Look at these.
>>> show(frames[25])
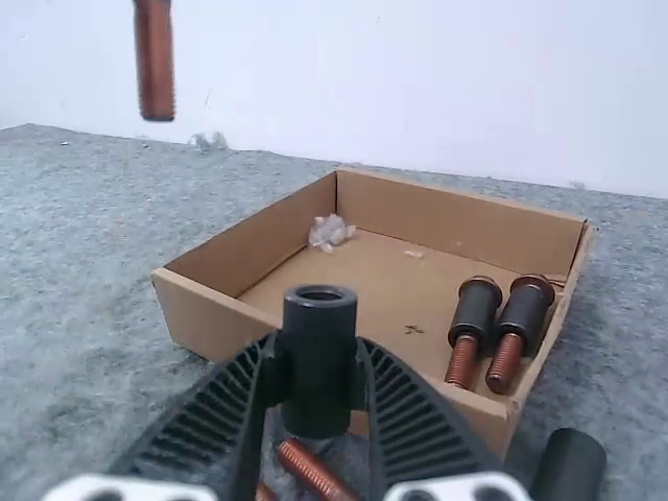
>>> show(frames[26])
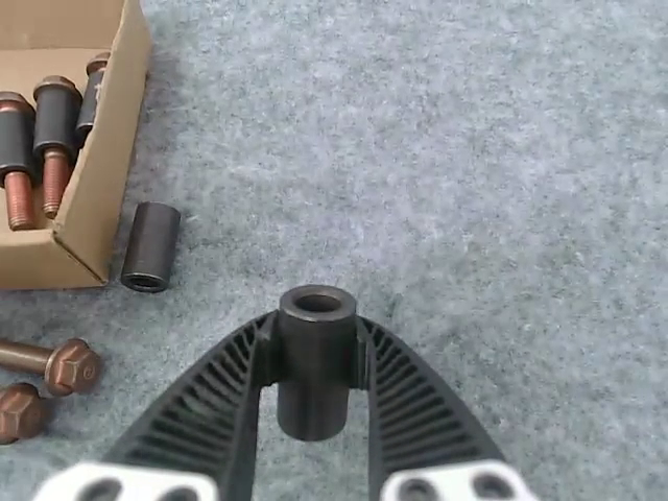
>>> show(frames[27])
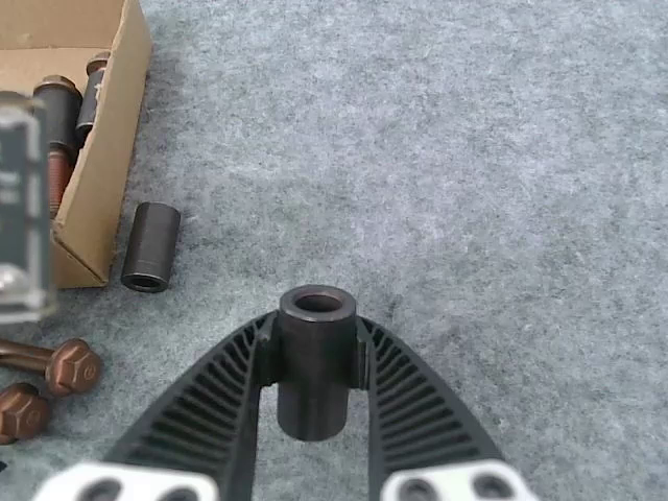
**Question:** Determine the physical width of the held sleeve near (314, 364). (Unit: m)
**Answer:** 0.023

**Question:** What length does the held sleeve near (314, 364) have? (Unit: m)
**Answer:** 0.042

